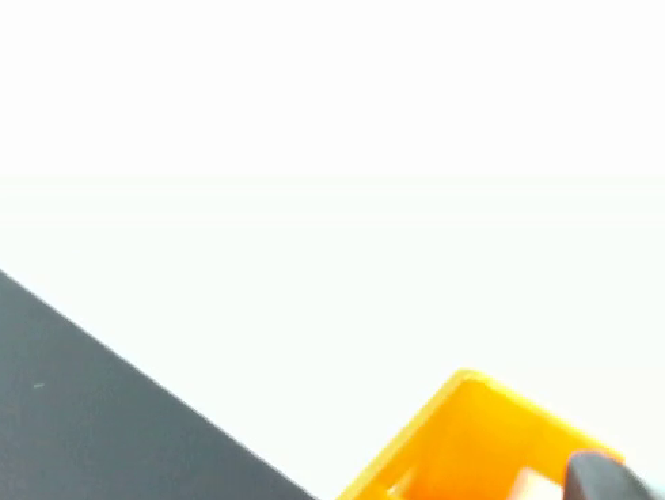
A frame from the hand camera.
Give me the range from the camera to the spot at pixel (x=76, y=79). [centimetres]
From the lens, the spot at pixel (x=76, y=79) is about 43.9 cm away.
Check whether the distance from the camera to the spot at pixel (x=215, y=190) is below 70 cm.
Yes
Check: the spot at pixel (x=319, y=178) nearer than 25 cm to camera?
No
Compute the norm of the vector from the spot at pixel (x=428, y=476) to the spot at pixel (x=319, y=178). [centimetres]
The distance separating the spot at pixel (x=428, y=476) and the spot at pixel (x=319, y=178) is roughly 14.0 cm.
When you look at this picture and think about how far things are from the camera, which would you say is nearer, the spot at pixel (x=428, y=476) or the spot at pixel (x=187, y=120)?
Of the spot at pixel (x=428, y=476) and the spot at pixel (x=187, y=120), the shallower in depth is the spot at pixel (x=428, y=476).
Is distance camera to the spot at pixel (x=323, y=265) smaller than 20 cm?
No
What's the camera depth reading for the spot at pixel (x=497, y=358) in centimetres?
As far as I can tell, the spot at pixel (x=497, y=358) is 35.6 cm from the camera.
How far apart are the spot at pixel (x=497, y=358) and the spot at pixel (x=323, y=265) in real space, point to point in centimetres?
The direct distance between the spot at pixel (x=497, y=358) and the spot at pixel (x=323, y=265) works out to 9.0 cm.
